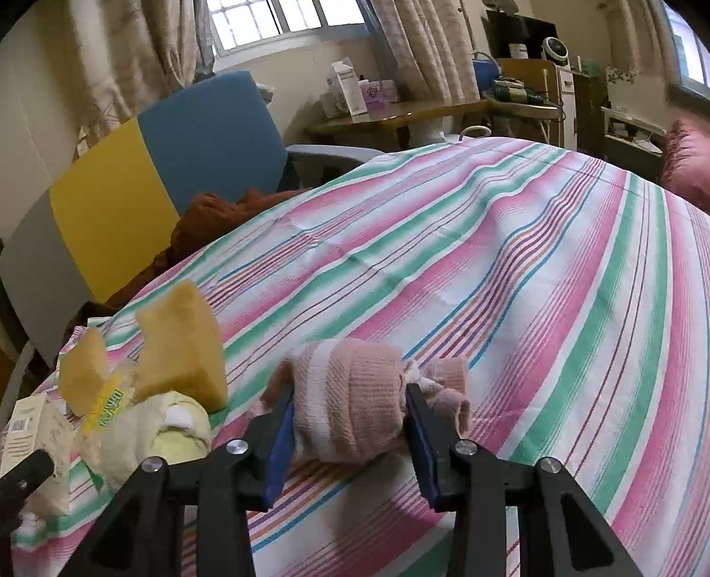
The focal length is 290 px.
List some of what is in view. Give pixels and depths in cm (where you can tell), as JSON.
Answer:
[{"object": "box", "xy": [32, 433]}, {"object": "wooden desk", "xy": [399, 113], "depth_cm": 76.6}, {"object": "pink rolled sock", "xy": [351, 400], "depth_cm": 9.7}, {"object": "striped bedspread", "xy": [518, 276], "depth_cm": 16.7}, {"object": "red cushion", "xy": [700, 166]}]

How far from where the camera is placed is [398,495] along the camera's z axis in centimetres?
9.5

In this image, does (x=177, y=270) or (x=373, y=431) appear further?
(x=177, y=270)

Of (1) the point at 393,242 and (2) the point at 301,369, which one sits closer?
(2) the point at 301,369

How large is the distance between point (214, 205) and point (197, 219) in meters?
0.031

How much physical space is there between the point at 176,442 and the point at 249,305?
0.129m

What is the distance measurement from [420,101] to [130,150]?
104.3 cm

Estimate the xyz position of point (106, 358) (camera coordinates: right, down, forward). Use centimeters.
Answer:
(-23.6, 6.0, 19.8)

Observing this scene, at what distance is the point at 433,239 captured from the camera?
9.09 inches

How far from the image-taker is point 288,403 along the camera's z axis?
97mm

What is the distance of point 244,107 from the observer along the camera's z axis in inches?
28.32

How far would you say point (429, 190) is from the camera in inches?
12.05

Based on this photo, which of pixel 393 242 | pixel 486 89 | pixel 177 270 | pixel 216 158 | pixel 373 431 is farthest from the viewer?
pixel 486 89

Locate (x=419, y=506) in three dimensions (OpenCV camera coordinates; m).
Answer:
(0.026, 0.084, 0.089)

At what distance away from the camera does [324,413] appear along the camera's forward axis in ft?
0.314

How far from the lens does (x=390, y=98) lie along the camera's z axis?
1.096 m

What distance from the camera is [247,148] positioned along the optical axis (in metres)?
0.755

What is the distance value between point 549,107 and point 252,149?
4.554 feet
